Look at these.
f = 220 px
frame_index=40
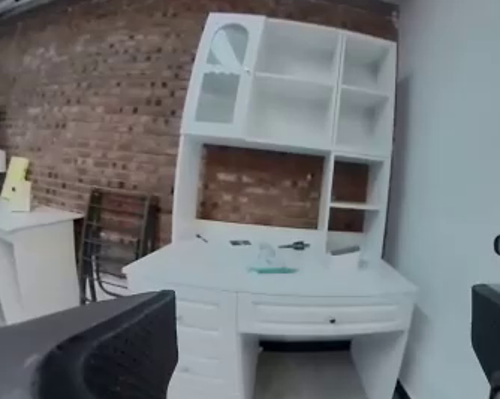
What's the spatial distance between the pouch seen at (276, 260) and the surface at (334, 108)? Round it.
73 centimeters
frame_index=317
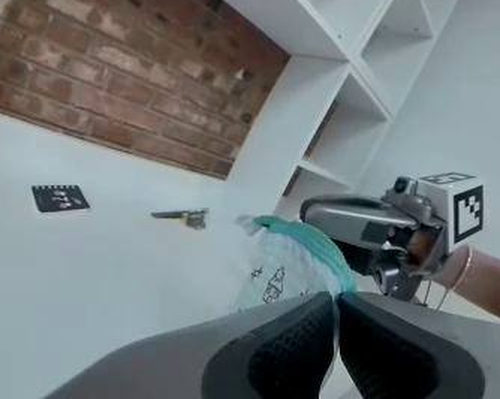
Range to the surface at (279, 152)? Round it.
It's roughly 54 centimeters from the lens.
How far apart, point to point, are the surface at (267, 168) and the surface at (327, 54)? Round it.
Around 31 centimeters, point to point.
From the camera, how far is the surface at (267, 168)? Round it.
56 centimeters or so.
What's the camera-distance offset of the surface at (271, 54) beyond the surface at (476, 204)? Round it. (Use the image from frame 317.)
50 centimeters behind.
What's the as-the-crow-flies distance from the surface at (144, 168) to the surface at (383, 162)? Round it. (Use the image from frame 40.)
Roughly 140 centimeters.
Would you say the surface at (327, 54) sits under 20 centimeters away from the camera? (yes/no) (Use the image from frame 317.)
no
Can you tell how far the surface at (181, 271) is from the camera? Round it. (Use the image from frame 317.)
The surface at (181, 271) sits about 42 centimeters away.
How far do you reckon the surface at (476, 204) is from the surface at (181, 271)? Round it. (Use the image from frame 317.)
Best guess: 45 centimeters.
